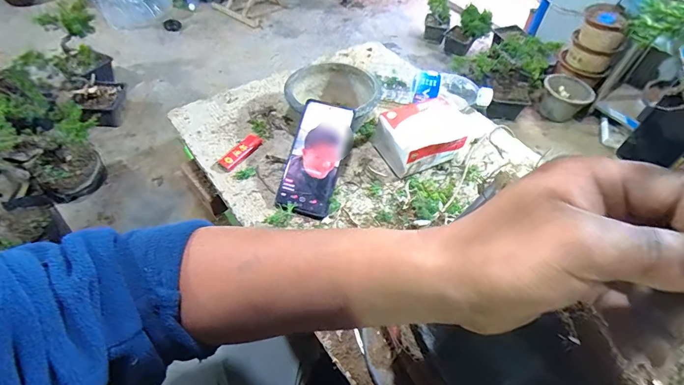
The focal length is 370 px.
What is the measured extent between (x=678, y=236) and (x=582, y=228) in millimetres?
39

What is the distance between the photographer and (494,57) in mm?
1589

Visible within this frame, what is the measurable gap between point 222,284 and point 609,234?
0.692 feet

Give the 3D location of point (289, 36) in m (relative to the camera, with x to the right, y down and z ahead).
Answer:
(-0.269, -0.795, 1.897)

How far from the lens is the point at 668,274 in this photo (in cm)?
14.6

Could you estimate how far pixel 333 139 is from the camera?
53.1cm

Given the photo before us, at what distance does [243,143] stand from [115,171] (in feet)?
3.474

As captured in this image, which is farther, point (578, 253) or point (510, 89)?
point (510, 89)

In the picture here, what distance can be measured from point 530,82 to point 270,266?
5.504 ft

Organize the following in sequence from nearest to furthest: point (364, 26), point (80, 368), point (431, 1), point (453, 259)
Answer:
1. point (453, 259)
2. point (80, 368)
3. point (431, 1)
4. point (364, 26)

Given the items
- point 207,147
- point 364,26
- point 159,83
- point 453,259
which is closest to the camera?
point 453,259

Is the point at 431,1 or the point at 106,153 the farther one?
the point at 431,1

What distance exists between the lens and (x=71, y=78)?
1556mm

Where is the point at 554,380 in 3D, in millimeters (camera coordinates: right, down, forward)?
(140, 125, 246)

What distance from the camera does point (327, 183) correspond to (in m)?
0.532

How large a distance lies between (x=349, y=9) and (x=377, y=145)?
6.001ft

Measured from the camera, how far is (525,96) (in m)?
1.608

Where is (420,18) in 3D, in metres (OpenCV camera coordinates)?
(0.468, -1.030, 2.207)

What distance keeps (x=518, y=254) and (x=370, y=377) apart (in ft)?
0.978

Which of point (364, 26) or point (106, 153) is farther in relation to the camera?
point (364, 26)

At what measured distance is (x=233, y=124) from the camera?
63.7 cm

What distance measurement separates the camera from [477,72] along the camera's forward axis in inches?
59.60

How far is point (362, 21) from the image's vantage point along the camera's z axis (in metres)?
2.165
